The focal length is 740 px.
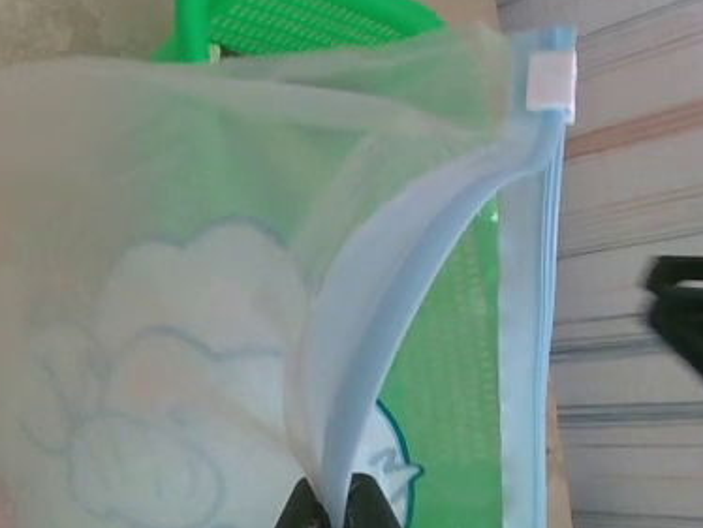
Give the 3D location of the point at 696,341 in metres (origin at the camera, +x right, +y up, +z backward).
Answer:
(0.116, -0.026, -0.251)

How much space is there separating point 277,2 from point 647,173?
510 millimetres

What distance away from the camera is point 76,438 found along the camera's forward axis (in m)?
0.34

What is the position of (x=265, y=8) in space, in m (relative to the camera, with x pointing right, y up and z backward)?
(-0.049, 0.146, -0.414)

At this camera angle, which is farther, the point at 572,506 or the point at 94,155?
the point at 572,506

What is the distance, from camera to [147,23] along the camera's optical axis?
42.8 cm

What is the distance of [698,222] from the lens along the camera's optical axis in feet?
2.46

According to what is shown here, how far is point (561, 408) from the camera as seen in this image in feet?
2.75

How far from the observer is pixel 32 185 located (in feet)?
1.14

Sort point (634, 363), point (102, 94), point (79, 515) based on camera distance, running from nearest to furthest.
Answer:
point (79, 515) < point (102, 94) < point (634, 363)

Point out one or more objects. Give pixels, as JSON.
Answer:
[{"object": "zipper strip", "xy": [378, 280]}]

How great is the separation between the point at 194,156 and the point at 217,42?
0.10 meters

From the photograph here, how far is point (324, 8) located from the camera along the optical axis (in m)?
0.44

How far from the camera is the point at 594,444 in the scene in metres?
0.81

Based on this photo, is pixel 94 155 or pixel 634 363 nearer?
pixel 94 155

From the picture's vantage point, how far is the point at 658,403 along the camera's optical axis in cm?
77.4

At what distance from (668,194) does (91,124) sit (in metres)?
0.61
